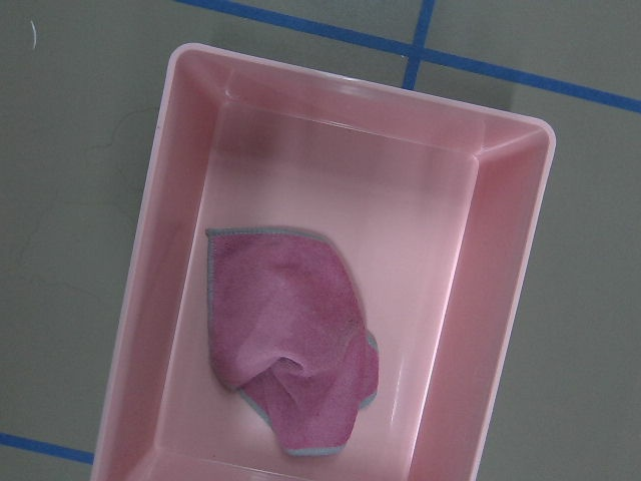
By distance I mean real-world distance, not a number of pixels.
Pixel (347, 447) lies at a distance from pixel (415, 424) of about 2.5 inches.
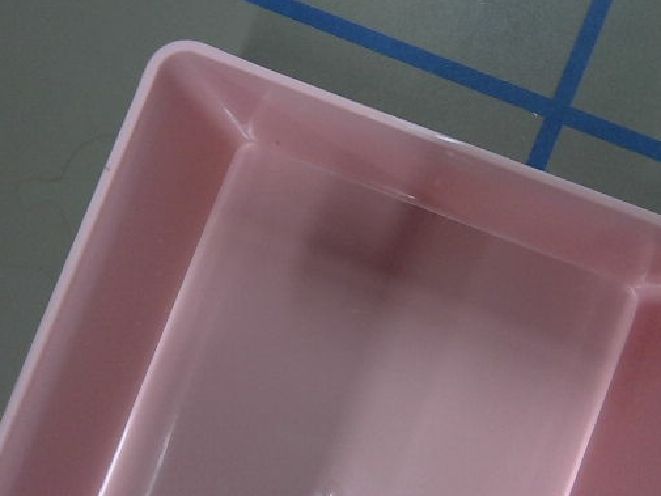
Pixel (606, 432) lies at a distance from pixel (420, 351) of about 3.8 inches.
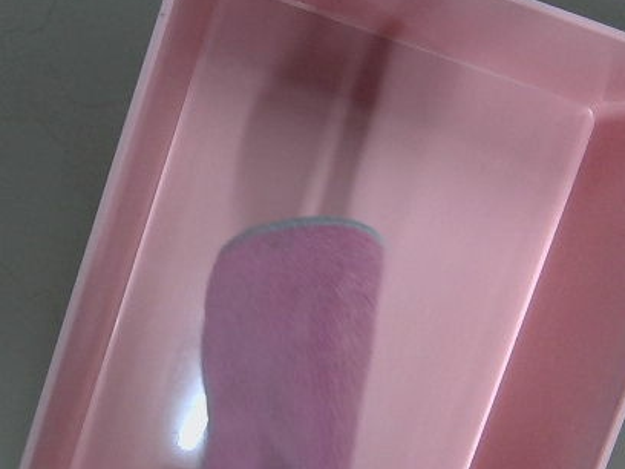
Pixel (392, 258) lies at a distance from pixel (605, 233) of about 4.3 inches.
